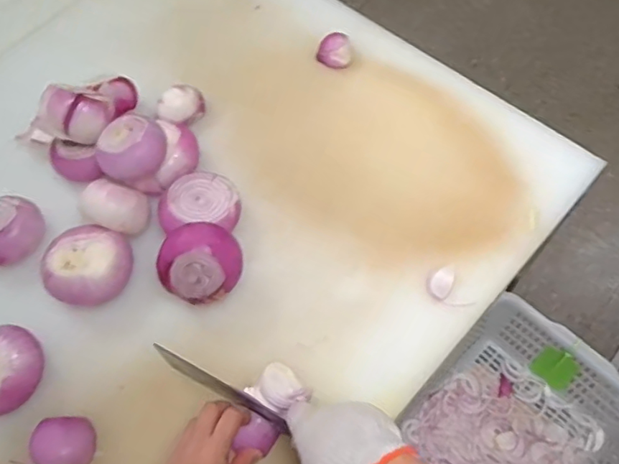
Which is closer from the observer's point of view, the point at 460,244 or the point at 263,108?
the point at 460,244

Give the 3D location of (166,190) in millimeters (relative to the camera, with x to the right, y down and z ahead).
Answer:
(-178, -51, 689)

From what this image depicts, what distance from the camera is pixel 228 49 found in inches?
32.69

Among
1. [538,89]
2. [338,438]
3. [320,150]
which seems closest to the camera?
[338,438]

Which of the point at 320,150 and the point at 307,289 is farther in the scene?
the point at 320,150

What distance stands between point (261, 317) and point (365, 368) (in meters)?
0.132

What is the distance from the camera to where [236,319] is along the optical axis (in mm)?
645

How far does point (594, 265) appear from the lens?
1435 millimetres

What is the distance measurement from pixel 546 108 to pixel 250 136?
46.92 inches

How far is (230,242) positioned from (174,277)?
73mm

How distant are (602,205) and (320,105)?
1056 millimetres

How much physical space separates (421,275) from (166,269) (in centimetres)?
29.0

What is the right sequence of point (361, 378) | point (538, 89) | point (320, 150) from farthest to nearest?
point (538, 89) → point (320, 150) → point (361, 378)

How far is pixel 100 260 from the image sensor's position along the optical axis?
640 millimetres

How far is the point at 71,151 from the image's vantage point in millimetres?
724

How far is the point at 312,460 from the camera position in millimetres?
474

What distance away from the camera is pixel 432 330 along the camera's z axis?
2.045ft

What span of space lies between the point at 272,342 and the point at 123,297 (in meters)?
0.186

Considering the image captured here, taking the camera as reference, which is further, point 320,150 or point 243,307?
point 320,150

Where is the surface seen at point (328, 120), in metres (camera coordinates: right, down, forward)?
(0.026, -0.154, 0.767)

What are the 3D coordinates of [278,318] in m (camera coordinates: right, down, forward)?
(-0.036, 0.100, 0.640)

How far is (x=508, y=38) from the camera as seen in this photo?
176.9 cm

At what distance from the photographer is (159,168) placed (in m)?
0.693
